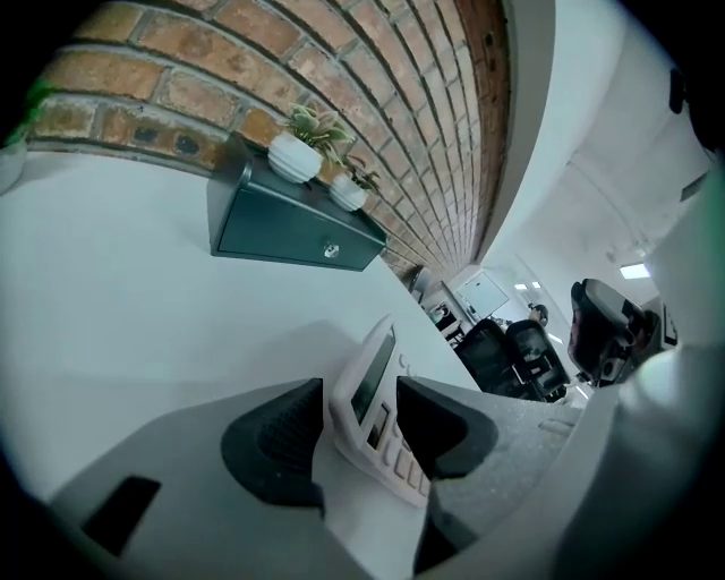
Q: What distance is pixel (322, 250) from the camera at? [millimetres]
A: Looking through the camera, pixel (322, 250) is about 210 millimetres away.
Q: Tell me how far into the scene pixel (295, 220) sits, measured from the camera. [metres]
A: From the viewpoint of this photo, pixel (295, 220) is 0.15 metres away.
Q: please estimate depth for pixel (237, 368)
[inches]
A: Along the camera's viewing axis, pixel (237, 368) is 4 inches out.
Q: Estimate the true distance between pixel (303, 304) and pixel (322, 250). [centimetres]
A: The vector from pixel (303, 304) to pixel (322, 250) has a length of 8 centimetres.
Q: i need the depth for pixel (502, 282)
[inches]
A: The distance from the camera to pixel (502, 282) is 126 inches.
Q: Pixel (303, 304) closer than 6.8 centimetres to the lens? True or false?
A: False.
